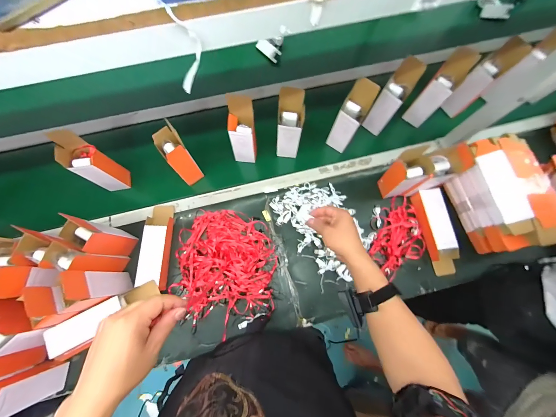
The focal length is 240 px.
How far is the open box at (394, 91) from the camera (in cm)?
72.7
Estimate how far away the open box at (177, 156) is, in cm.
69.9
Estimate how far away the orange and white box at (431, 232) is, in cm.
70.5
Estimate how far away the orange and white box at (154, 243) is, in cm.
71.4
